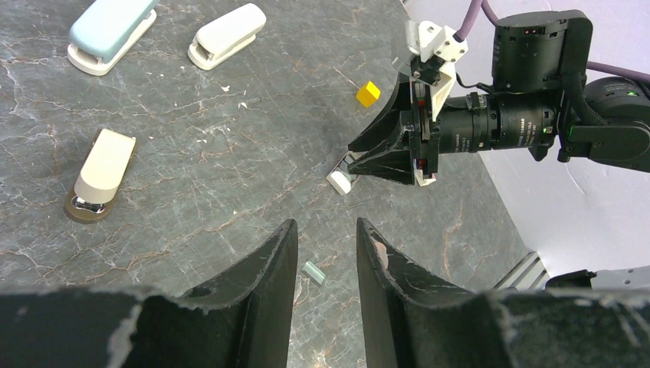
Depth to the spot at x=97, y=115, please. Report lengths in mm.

262

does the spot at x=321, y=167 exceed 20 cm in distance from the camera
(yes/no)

yes

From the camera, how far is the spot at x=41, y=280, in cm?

20

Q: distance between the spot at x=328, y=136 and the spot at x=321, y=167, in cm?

6

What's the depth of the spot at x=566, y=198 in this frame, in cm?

68

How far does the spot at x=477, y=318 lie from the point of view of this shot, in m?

0.04

